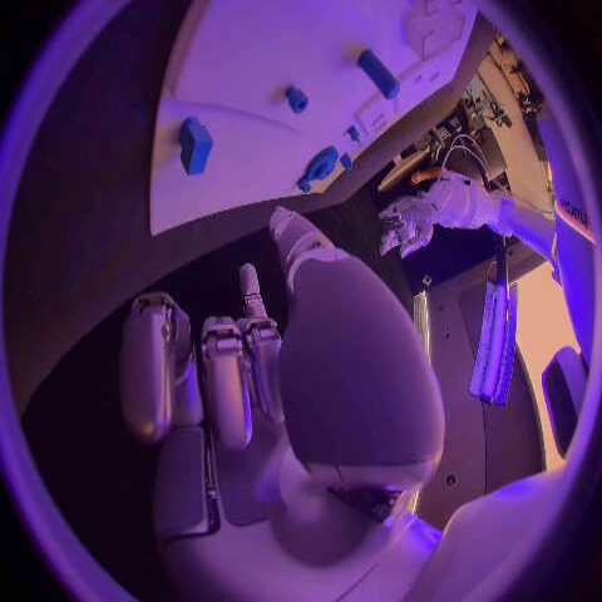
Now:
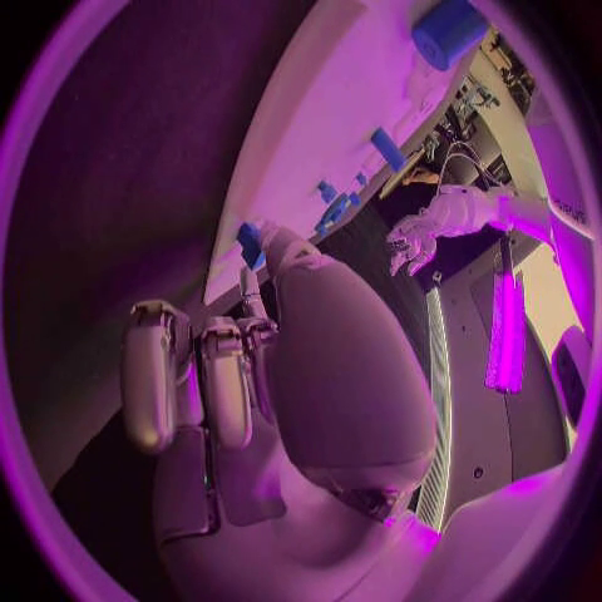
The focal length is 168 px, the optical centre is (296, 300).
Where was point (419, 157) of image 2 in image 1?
[423, 155]
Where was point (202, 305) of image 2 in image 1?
[148, 234]
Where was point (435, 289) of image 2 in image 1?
[424, 292]
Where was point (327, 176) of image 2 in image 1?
[298, 84]
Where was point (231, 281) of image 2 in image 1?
[182, 214]
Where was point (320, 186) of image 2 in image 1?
[287, 92]
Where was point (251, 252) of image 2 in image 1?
[187, 150]
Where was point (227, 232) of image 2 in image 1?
[165, 127]
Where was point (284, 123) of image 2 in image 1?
out of view
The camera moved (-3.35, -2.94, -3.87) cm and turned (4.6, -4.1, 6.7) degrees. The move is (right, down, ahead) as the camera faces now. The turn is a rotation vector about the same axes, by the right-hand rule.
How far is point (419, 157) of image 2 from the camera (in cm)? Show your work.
Match in image 1: (423, 155)
Lens distortion: too large to triangulate
Depth ≈ 105.2 cm
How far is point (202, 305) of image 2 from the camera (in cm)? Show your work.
Match in image 1: (148, 234)
Lens distortion: too large to triangulate
Depth ≈ 18.2 cm
